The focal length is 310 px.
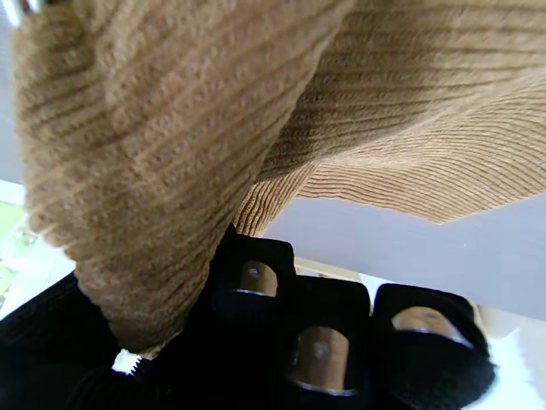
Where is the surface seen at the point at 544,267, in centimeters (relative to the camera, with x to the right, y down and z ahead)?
(24.5, 5.8, 30.7)

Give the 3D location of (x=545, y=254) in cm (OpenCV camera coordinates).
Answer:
(22.3, 4.1, 27.8)

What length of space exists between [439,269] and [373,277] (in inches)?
5.09

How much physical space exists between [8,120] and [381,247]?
394 millimetres

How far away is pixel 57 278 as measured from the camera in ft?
1.460

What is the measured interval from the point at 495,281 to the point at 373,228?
185 millimetres

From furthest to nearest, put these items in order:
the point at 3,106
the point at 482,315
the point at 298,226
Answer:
the point at 482,315 > the point at 298,226 > the point at 3,106

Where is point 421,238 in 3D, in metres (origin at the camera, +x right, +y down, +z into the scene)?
(0.137, 0.032, 0.305)

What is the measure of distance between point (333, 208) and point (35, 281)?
46.3 centimetres

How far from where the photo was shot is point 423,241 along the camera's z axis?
1.022 feet

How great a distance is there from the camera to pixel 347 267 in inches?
19.54

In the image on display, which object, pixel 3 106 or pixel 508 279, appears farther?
pixel 508 279

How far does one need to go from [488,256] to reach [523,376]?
364 millimetres

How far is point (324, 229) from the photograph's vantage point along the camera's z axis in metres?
0.346

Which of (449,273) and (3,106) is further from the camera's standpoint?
(449,273)

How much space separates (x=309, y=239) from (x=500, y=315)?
15.42 inches

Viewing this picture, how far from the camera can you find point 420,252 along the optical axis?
34.9cm

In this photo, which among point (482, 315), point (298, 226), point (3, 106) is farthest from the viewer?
point (482, 315)

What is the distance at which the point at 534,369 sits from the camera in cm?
53.1

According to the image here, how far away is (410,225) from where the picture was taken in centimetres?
28.1

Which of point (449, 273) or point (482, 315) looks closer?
point (449, 273)

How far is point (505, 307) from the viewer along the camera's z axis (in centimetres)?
49.6

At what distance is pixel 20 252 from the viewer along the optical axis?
1.484ft
